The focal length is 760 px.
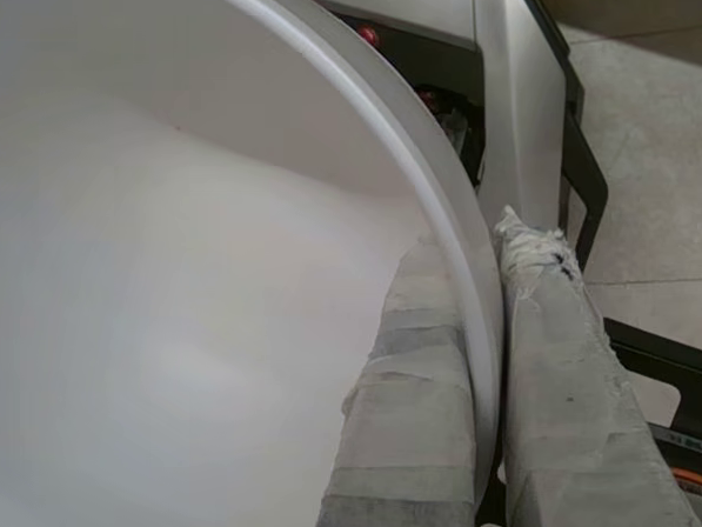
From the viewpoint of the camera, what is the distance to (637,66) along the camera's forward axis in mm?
967

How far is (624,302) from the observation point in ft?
3.487

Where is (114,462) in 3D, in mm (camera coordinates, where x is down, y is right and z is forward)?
(41, -48, 160)

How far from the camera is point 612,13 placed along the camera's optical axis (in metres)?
0.960

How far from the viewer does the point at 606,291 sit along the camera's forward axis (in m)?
1.068

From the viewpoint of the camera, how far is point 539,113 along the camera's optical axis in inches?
31.66

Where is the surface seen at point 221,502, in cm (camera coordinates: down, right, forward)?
(5.0, -2.6, 15.9)

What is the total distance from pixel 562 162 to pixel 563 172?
0.039ft

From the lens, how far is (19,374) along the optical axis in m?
0.157

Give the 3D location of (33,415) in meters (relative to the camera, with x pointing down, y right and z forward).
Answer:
(0.031, -0.063, 0.158)

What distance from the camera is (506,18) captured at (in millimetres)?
783

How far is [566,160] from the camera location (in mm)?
822

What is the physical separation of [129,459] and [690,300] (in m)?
1.015

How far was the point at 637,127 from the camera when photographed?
988mm
